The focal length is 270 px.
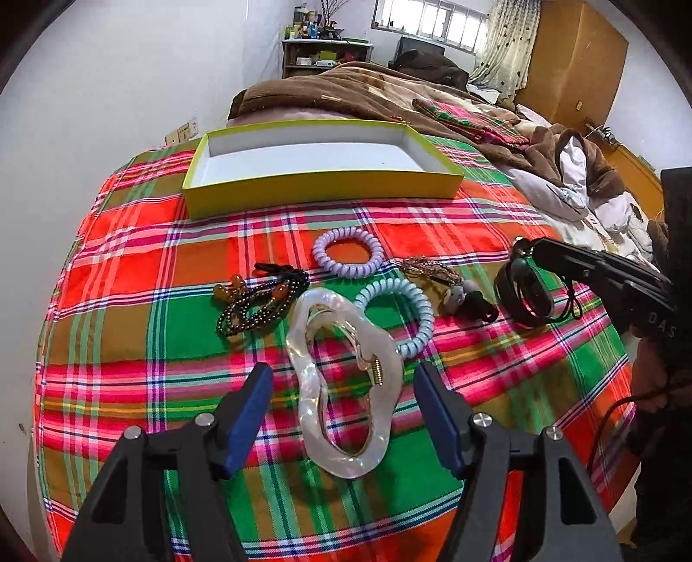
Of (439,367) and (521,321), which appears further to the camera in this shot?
(521,321)

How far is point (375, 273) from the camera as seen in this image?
0.615ft

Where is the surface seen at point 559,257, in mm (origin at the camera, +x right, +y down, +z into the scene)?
(134, -25, 121)

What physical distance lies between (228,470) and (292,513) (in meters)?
0.066

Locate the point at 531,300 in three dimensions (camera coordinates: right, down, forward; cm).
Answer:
(17.1, 0.3, 19.6)

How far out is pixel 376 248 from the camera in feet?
0.641

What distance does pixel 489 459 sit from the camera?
55 millimetres

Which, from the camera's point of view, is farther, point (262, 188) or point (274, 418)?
point (262, 188)

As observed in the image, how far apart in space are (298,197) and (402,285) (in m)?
0.121

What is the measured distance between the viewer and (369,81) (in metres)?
0.674

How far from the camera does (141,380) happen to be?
122 mm

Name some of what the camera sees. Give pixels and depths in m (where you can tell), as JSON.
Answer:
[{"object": "grey plush tie", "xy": [465, 301]}, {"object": "black watch band", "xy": [526, 294]}, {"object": "lilac coil tie", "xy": [348, 253]}, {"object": "gold hairpin", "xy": [426, 270], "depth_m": 0.192}, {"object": "pale blue coil tie", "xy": [398, 316]}, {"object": "plaid cloth", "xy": [173, 337], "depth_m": 0.141}]

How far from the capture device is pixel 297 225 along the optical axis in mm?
209

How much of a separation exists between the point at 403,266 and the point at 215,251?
0.466 ft

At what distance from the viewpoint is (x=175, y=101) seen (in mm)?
756

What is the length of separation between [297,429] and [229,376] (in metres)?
0.048

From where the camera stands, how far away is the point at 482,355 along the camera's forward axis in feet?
0.526

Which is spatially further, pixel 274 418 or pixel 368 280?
pixel 368 280
